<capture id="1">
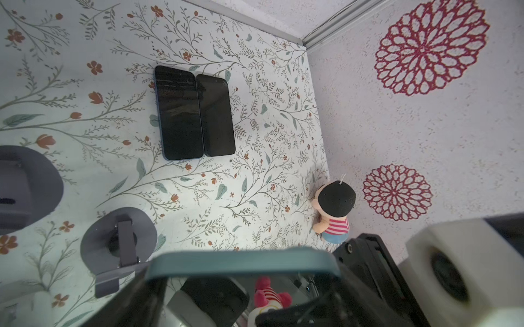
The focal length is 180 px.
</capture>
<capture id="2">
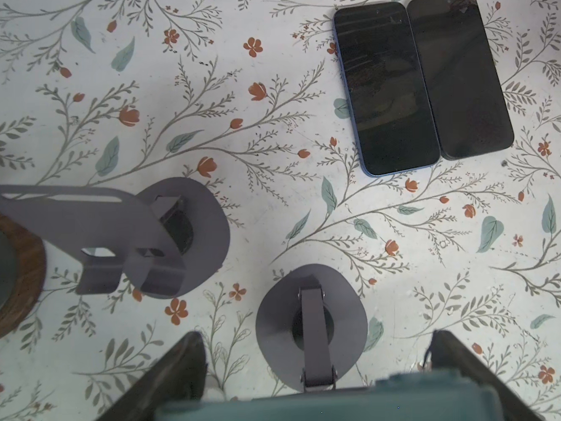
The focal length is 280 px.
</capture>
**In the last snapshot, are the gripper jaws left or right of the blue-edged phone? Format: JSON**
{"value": "left"}

